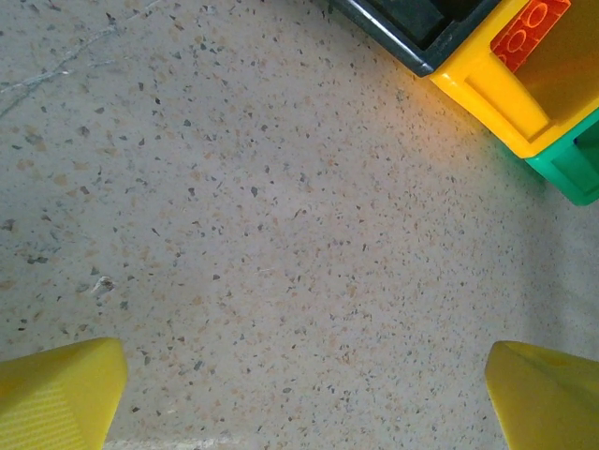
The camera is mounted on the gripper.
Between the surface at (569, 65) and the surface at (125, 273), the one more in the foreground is the surface at (125, 273).
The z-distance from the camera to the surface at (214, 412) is 5.8 inches.
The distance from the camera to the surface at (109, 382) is 3.4 inches.
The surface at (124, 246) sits 5.0 inches from the camera.
